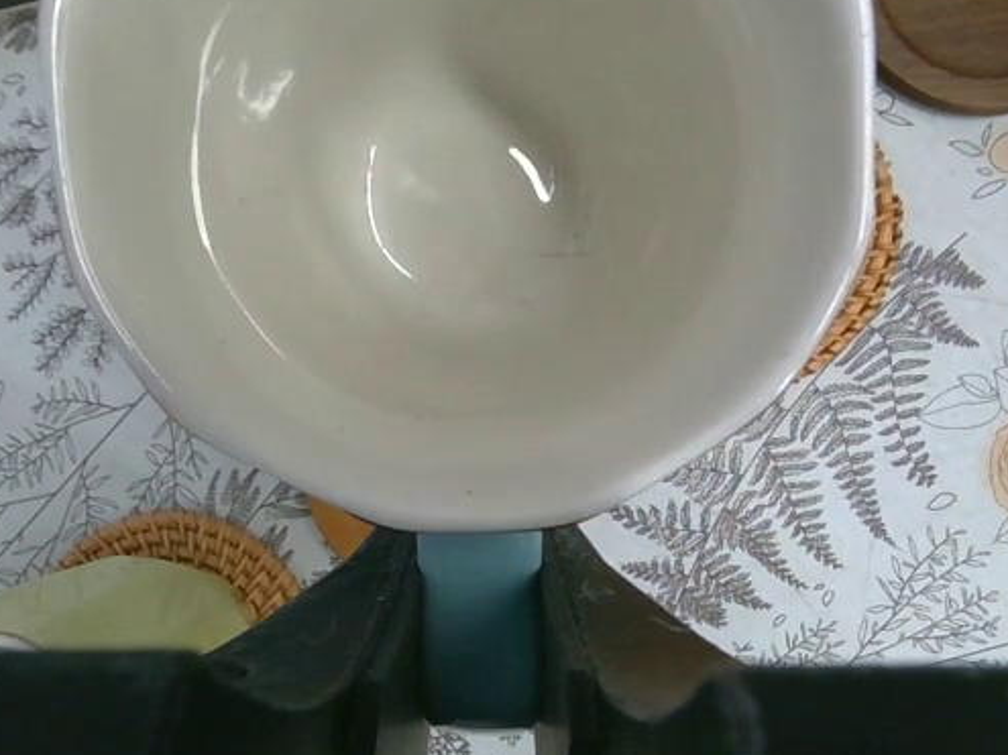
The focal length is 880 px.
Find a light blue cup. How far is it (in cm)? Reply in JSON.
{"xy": [463, 190], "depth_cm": 12.2}
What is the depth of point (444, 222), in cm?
12.2
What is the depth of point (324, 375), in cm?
10.8
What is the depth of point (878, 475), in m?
0.273
